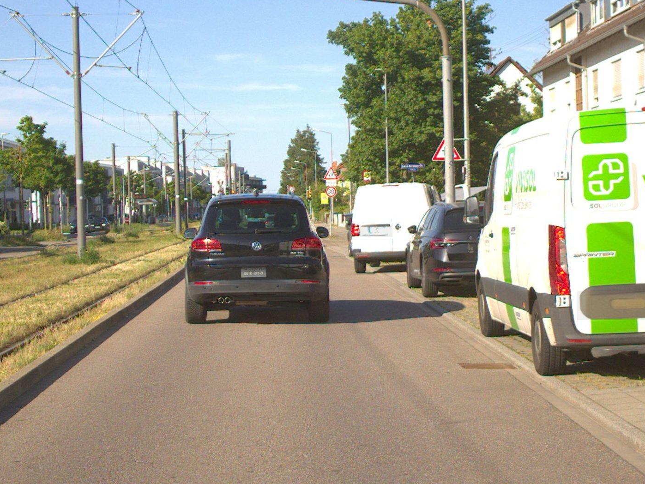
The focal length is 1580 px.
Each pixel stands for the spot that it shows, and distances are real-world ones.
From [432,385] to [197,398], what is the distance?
2.09 meters

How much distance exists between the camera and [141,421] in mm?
11290

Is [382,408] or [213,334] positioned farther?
[213,334]

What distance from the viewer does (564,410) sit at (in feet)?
39.1

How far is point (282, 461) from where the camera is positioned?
9.59 meters

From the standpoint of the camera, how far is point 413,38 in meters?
77.7

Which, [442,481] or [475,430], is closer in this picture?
[442,481]

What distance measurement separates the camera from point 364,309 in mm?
22731

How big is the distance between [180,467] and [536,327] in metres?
6.37

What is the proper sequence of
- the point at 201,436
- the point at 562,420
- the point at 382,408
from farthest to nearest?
1. the point at 382,408
2. the point at 562,420
3. the point at 201,436

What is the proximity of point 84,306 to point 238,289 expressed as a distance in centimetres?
583

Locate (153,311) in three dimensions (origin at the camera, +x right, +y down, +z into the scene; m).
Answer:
(-2.46, 1.00, 23.03)

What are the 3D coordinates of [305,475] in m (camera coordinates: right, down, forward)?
(-0.10, 1.32, 9.04)

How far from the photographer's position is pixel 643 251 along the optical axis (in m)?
12.8

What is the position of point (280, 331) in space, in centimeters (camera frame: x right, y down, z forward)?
(-51, 106, 1896)

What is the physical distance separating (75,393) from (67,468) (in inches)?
144

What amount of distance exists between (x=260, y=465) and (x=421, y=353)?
23.0 feet

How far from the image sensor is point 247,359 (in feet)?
51.1

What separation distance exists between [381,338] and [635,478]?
894cm

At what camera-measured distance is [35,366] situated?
14.9 m

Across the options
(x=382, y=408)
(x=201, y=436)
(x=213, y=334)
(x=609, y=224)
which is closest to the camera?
(x=201, y=436)

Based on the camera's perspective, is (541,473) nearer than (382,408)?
Yes

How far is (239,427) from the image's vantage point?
1104cm
